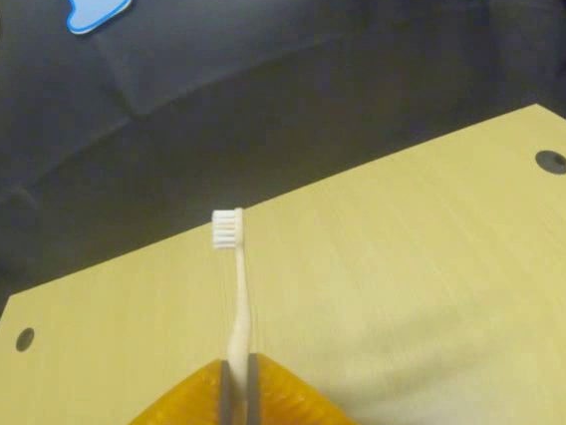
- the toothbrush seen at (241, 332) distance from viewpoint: 0.142 m
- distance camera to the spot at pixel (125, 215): 0.517 m
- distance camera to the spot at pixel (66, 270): 0.574 m
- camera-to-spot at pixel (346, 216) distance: 0.382 m
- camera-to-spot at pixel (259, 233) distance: 0.407 m
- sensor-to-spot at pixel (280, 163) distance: 0.491 m
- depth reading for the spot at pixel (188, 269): 0.396 m
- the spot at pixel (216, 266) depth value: 0.385 m
